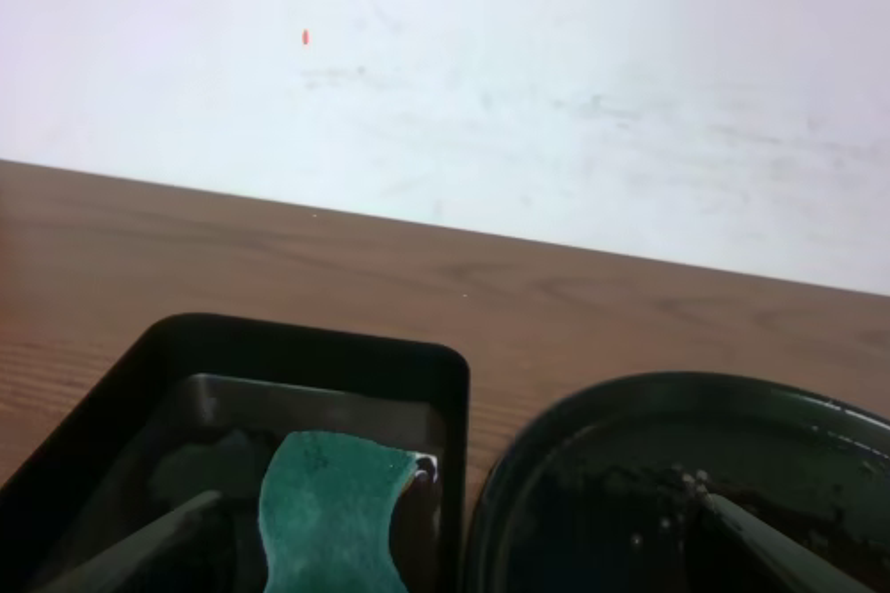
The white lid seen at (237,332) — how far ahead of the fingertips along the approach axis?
I can't see the white lid here.
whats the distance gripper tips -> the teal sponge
16.8 centimeters.
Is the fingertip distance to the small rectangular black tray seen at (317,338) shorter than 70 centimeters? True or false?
True.
